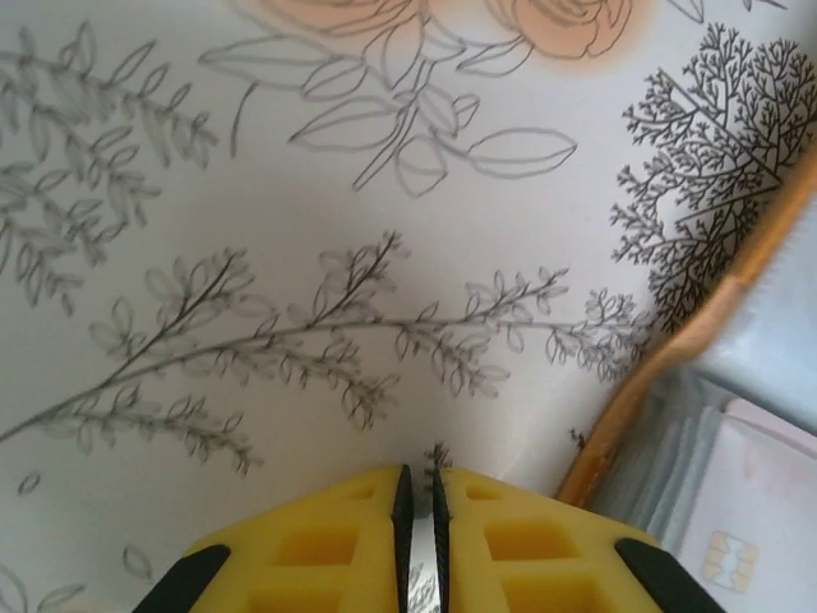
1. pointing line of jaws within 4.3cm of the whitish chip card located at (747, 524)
no
